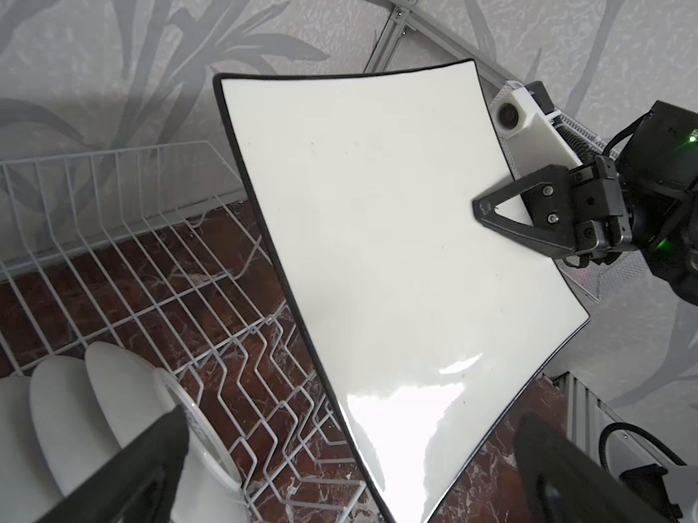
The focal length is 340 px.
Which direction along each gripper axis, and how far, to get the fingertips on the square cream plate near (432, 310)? Right 5.2 centimetres, down 3.8 centimetres, forward 10.0 centimetres.
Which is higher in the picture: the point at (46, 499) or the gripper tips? The gripper tips.
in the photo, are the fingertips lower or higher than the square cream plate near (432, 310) Lower.
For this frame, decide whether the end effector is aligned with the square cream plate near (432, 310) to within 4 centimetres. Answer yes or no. No.
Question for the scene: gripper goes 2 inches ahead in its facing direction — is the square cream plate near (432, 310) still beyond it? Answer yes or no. Yes.
